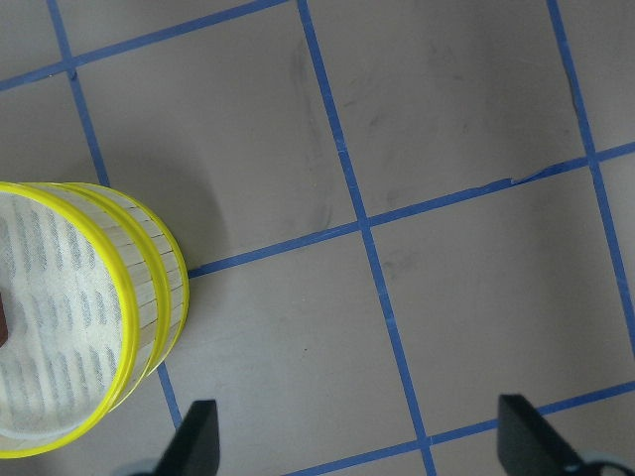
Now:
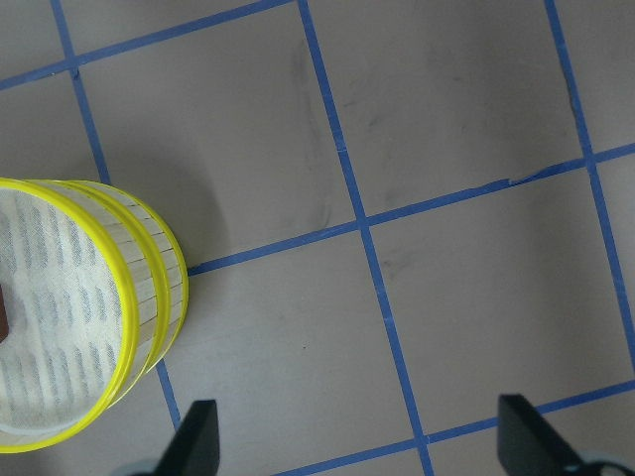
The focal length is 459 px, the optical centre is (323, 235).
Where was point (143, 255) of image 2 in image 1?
[143, 258]
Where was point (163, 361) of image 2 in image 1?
[164, 364]
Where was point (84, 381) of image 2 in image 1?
[85, 385]
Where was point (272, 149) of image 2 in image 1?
[272, 149]
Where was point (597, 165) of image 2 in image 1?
[600, 163]
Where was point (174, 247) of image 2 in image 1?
[174, 249]
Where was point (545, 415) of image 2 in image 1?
[546, 415]
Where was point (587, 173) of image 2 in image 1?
[590, 171]
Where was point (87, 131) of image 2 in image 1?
[86, 133]
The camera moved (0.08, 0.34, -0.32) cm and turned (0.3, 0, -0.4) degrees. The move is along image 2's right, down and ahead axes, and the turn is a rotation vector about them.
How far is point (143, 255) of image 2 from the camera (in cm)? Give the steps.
Same point in image 1: (143, 258)
Lens distortion: small
Without the rotation = (143, 258) rotated by (-0.3, 0, 0.4) degrees = (143, 259)
Disparity in y = 259 - 255 = 4 px, too small to triangulate
Depth ~ 38.2 cm
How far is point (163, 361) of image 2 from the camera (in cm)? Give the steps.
Same point in image 1: (164, 364)
Lens distortion: small
Without the rotation = (164, 364) rotated by (-0.3, 0, 0.4) degrees = (163, 365)
Disparity in y = 365 - 361 = 4 px, too small to triangulate
Depth ~ 48.2 cm
